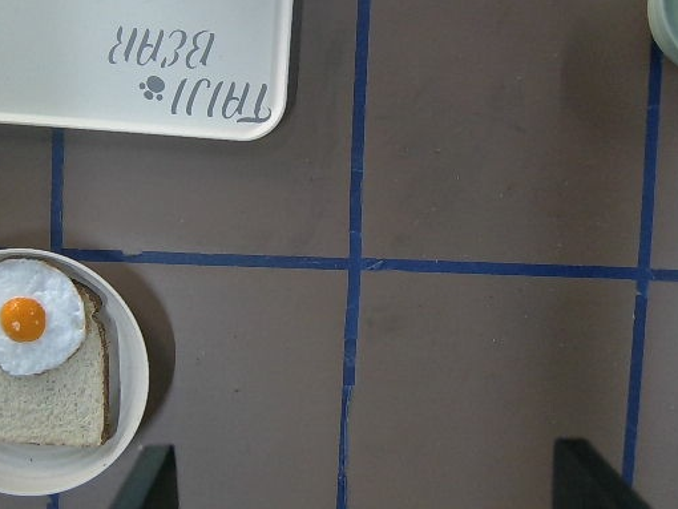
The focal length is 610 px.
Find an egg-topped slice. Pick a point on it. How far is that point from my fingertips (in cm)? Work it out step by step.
Where the fingertips would meet: pixel (361, 459), depth ≈ 16.0 cm
Egg-topped slice: pixel (27, 312), depth ≈ 48.0 cm
Forward = object depth − fingertip depth = 48.0 − 16.0 = 32.0 cm
Right of the fingertips ≈ -24.0 cm
Down from the fingertips ≈ 0.6 cm
Total distance = √(forward² + right² + down²) = √(32.0² + (-24.0)² + 0.6²) = 40.0 cm
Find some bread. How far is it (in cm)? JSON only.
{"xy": [56, 406], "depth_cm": 49.9}
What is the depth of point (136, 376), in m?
0.50
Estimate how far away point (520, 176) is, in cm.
50.5
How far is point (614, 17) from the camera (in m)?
0.50
